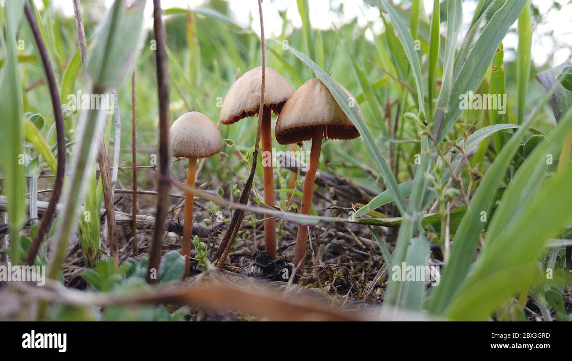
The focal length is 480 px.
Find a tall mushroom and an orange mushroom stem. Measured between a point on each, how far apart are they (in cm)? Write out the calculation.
Tall mushroom: at (315, 127), depth ≈ 21.1 cm
Orange mushroom stem: at (308, 194), depth ≈ 20.9 cm
Difference across the image ≈ 2.9 cm
Depth difference = 21.1 − 20.9 = 0.2 cm
Distance = √(difference across the image² + depth difference²) = √(2.9² + 0.2²) = 2.9 cm
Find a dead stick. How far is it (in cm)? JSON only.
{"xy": [134, 161], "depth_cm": 19.6}
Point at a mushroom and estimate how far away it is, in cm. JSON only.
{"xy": [249, 107], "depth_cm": 20.4}
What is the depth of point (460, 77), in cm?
18.5
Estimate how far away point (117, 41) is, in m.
0.124
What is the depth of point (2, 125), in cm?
14.7
